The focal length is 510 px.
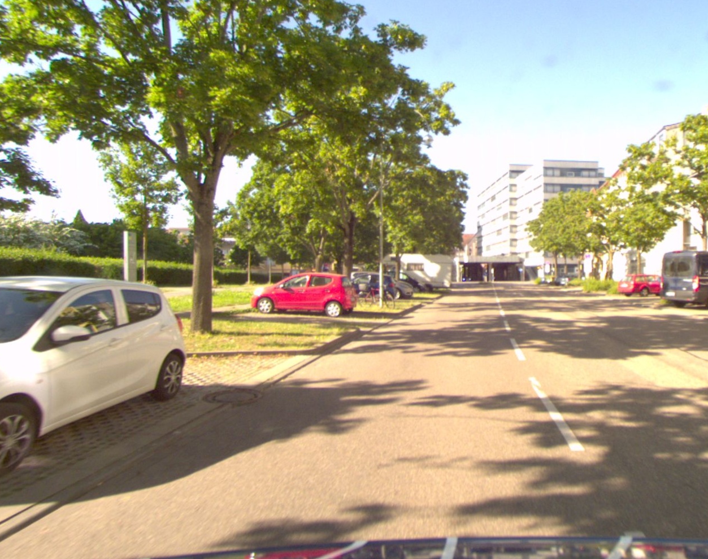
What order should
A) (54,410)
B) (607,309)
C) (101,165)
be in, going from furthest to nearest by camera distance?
(101,165)
(607,309)
(54,410)

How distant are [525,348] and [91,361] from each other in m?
8.02

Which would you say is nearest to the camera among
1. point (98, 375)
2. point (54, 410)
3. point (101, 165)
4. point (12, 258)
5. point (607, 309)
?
point (54, 410)

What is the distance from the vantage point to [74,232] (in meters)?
61.2

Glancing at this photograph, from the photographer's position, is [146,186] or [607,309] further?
[146,186]

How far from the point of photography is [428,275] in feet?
129

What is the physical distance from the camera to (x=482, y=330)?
1397 centimetres

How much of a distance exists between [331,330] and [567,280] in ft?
166

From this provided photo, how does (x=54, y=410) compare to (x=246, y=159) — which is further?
(x=246, y=159)

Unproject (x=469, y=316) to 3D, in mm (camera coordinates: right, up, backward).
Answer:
(4416, -1375, -18588)

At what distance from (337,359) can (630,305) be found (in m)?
18.2

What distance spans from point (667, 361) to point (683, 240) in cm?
5065

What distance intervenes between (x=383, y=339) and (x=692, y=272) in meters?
14.0

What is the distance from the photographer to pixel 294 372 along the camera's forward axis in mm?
9131

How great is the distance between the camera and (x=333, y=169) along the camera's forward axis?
20644mm

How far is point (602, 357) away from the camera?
9249mm

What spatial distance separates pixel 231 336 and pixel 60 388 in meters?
7.42

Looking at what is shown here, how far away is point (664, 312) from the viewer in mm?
18903

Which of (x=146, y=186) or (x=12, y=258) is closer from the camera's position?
(x=12, y=258)

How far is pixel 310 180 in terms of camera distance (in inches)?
774

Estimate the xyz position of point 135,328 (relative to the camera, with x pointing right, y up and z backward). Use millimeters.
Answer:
(-2453, -573, -6676)

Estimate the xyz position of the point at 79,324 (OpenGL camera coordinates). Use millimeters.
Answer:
(-2712, -470, -5960)

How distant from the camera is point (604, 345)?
35.2 feet
